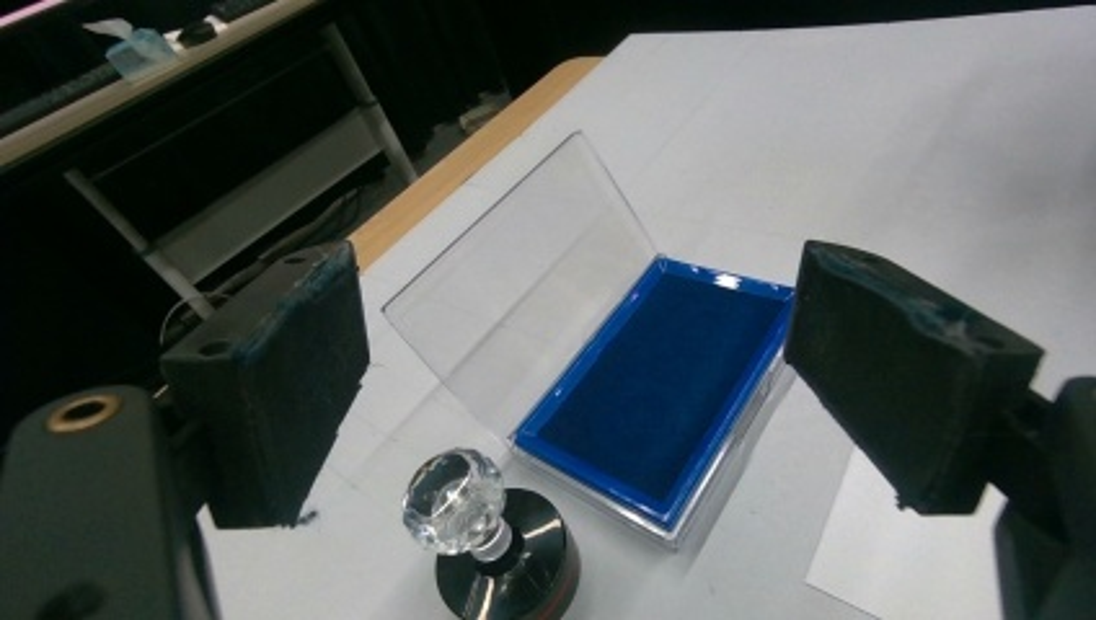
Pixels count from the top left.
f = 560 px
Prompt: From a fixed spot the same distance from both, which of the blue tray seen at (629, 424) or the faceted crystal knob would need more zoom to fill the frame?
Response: The faceted crystal knob

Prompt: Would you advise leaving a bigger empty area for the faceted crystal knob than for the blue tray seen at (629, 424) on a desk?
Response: No

